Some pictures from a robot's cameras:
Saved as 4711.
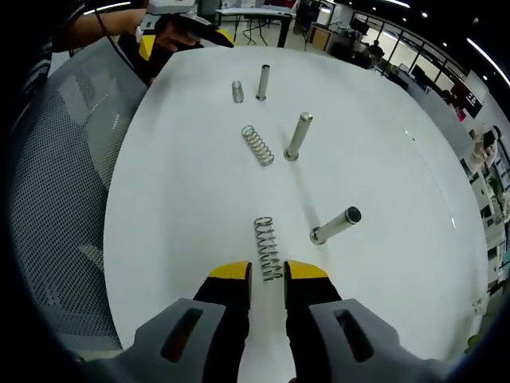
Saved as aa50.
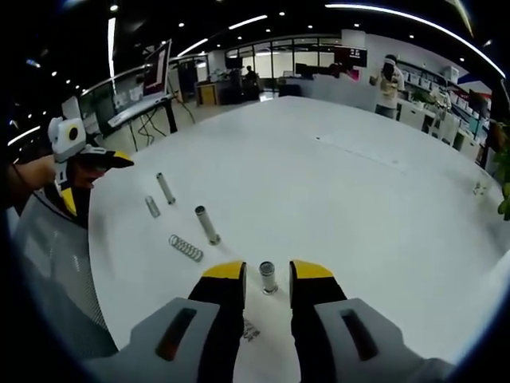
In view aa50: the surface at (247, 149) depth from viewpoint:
40.4 cm
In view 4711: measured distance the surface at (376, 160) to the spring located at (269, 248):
20.4 cm
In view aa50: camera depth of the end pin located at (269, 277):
12.5 cm
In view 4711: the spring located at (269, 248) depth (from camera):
13.1 cm
